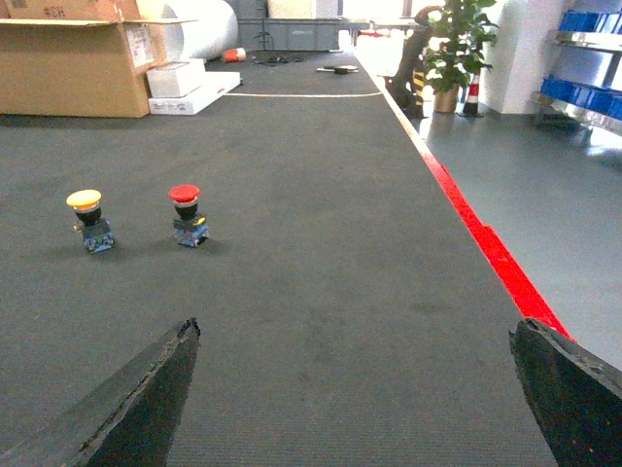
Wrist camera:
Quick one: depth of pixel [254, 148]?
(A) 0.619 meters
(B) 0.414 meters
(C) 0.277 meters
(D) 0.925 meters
(D) 0.925 meters
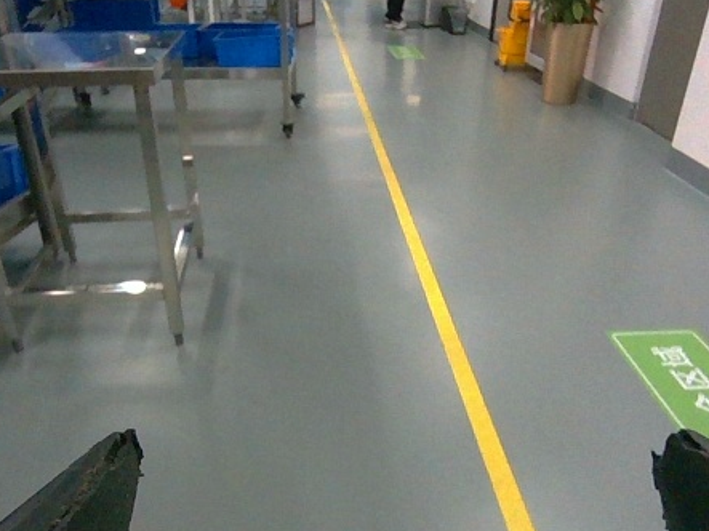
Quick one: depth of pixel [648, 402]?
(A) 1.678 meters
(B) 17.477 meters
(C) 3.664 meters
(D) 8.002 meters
(A) 1.678 meters
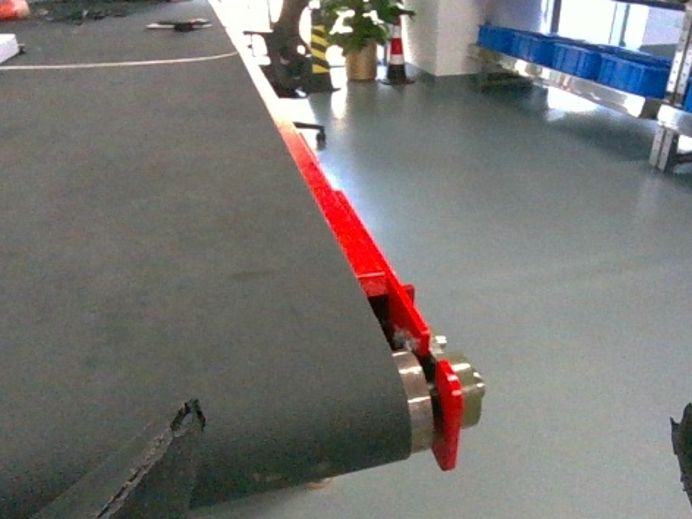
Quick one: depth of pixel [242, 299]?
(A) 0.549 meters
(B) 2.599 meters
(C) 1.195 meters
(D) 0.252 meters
(A) 0.549 meters
